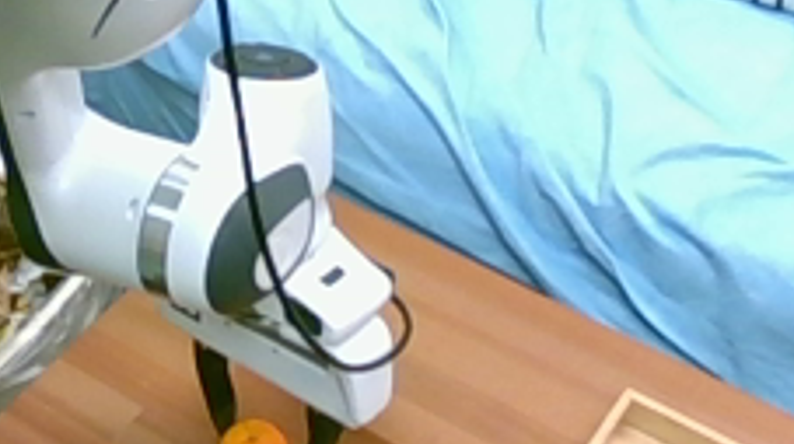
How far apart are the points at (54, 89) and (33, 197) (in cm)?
13.4
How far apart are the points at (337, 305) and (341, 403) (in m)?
0.085
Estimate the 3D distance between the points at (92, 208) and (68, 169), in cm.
3.0
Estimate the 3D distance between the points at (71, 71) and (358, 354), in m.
0.341
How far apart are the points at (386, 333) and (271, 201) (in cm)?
17.8
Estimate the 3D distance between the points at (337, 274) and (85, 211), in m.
0.193
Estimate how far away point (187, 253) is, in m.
0.829
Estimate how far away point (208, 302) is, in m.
0.844
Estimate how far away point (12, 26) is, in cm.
70.8
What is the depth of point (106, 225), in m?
0.844
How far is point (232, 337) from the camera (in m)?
1.031
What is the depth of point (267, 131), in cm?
85.4
